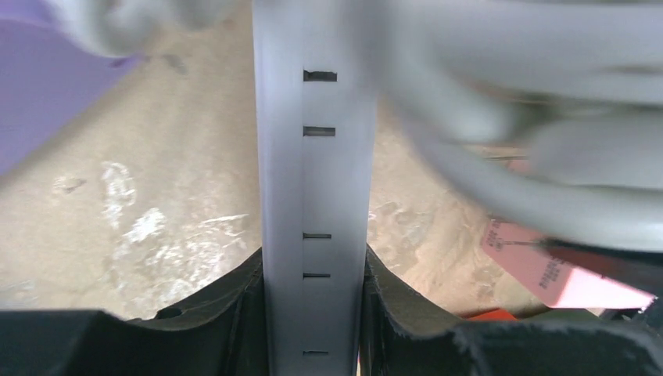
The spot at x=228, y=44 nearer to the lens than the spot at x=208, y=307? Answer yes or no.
no
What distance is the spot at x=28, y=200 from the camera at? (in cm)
14.7
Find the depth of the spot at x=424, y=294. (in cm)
21.3
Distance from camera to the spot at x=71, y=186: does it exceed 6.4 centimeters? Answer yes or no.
yes
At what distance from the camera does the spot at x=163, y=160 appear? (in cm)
15.3
